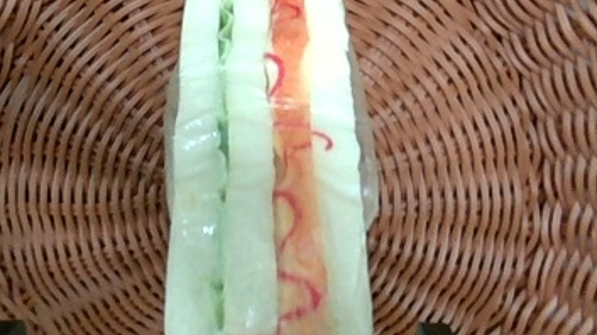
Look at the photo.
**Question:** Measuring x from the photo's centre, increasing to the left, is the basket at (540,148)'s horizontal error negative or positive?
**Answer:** negative

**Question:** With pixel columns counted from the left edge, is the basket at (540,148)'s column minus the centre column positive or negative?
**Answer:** positive

